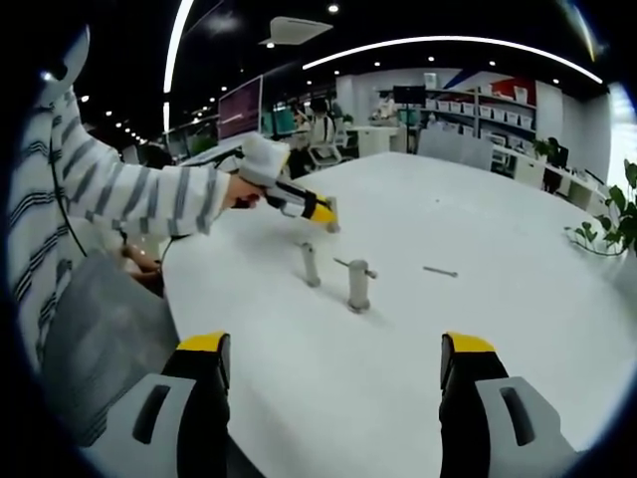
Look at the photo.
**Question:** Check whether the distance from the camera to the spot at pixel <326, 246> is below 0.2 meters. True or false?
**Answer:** False

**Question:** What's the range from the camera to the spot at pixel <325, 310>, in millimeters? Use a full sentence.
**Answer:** The spot at pixel <325, 310> is at a depth of 244 millimeters.

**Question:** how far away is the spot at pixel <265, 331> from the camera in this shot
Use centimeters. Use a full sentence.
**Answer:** The z-distance from the camera to the spot at pixel <265, 331> is 22.3 centimeters.

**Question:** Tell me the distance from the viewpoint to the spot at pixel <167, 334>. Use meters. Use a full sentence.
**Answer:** The spot at pixel <167, 334> appears at a camera distance of 0.219 meters.

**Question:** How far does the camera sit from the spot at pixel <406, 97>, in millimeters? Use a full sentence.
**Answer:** In this image, the depth of the spot at pixel <406, 97> is roughly 2951 millimeters.

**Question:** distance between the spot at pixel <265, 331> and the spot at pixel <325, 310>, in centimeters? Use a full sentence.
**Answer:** The 3D distance between the spot at pixel <265, 331> and the spot at pixel <325, 310> comes to 7.7 centimeters.

